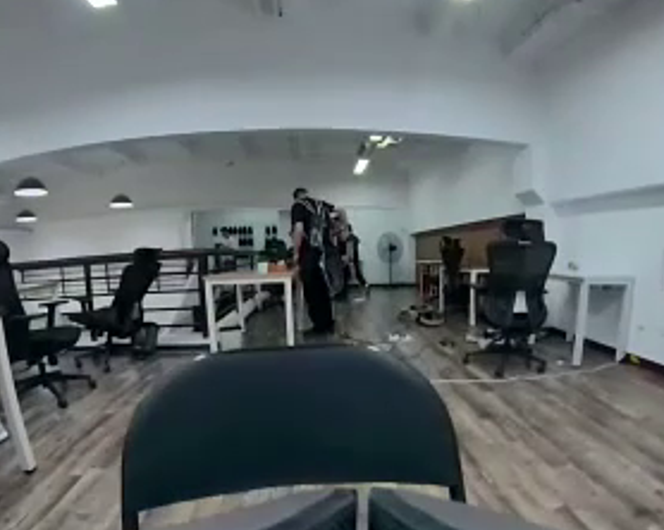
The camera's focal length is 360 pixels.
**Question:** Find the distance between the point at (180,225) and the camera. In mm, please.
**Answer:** 5415

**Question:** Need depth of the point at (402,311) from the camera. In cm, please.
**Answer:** 509.4

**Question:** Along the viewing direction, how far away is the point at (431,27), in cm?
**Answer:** 327.5

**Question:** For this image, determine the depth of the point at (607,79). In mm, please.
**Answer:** 2459

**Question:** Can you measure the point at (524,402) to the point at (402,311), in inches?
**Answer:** 126.5

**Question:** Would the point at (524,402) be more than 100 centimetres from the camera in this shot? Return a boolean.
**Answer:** True

